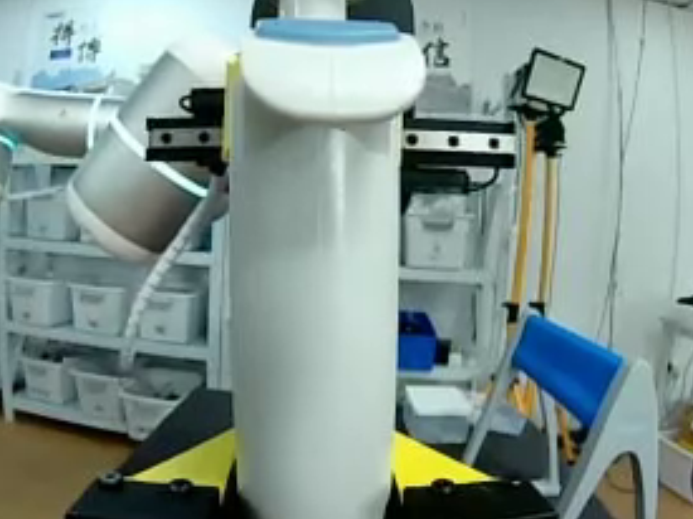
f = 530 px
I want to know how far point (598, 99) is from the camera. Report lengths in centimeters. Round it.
267 centimeters
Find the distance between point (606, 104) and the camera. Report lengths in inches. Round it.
105 inches
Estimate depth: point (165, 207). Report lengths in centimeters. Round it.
35 centimeters
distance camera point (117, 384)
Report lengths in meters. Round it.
2.21 meters
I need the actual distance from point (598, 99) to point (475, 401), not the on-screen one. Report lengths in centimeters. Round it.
234 centimeters
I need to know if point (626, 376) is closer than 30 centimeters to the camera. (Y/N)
N
